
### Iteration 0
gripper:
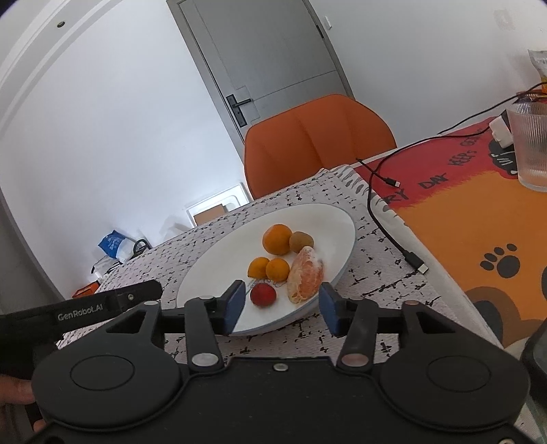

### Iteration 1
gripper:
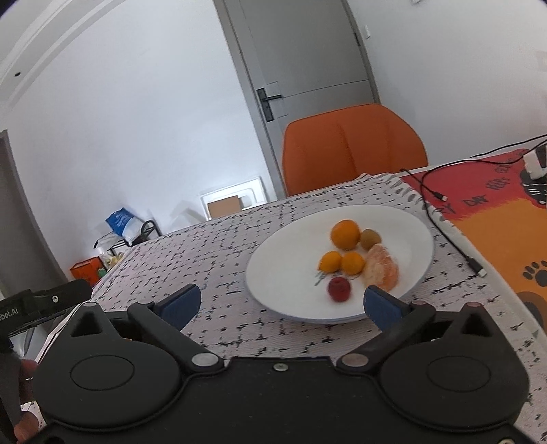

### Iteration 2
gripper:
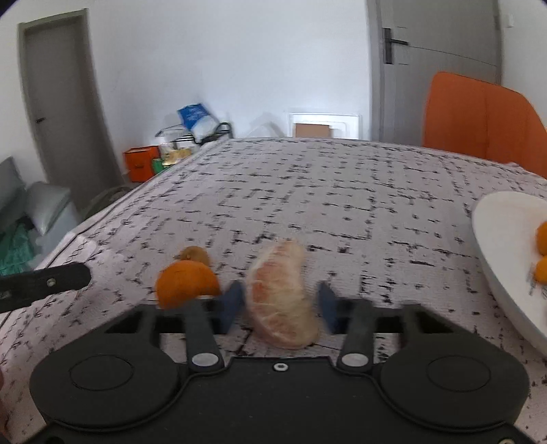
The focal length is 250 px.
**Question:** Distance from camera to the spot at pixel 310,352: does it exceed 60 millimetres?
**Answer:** yep

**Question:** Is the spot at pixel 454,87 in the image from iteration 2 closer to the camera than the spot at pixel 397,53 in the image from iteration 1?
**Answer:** yep

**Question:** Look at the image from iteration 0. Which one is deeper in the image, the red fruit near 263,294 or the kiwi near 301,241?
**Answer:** kiwi

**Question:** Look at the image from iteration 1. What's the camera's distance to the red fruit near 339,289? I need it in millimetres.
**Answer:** 234

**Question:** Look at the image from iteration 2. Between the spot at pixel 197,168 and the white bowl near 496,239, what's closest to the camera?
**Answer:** white bowl near 496,239

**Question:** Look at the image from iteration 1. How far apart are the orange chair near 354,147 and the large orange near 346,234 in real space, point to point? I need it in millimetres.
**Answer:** 577

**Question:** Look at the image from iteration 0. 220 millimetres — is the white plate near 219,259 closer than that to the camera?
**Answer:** nope

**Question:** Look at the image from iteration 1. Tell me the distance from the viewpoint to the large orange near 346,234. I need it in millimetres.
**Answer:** 299

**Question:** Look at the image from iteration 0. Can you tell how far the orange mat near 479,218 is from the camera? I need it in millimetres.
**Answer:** 219

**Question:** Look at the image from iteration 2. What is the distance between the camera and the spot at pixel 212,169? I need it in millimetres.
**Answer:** 371

